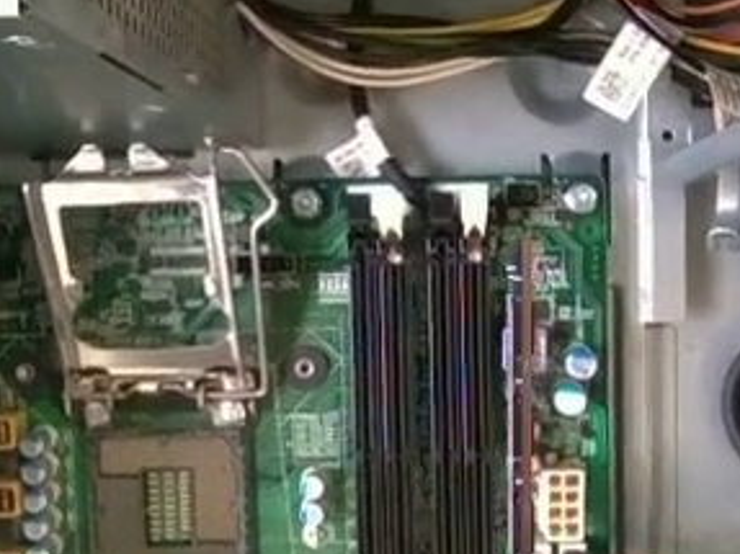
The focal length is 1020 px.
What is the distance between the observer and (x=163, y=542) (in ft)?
0.898

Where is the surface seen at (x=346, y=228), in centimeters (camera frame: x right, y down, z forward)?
(-0.5, -1.2, 25.8)

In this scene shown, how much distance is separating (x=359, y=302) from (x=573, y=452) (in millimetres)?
68

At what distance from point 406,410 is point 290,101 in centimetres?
8.9

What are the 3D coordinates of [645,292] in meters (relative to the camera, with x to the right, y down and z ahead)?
(0.074, 0.004, 0.268)

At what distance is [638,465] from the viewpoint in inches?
10.81

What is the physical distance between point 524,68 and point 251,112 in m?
0.074

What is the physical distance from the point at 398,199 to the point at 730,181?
84 millimetres

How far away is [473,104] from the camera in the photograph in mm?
276

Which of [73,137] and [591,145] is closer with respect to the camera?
[73,137]

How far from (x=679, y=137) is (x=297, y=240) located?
104mm

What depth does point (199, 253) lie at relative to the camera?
0.272 meters

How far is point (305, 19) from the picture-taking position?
0.260 m

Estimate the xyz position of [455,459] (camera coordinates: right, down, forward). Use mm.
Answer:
(22, 48, 262)

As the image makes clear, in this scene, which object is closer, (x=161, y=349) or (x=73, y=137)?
(x=73, y=137)

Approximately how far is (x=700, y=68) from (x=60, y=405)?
0.184m

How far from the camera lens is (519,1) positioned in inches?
10.77

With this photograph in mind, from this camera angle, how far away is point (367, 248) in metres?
0.259

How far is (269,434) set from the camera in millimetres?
272

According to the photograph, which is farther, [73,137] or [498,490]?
[498,490]

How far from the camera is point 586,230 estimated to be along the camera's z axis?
265 millimetres
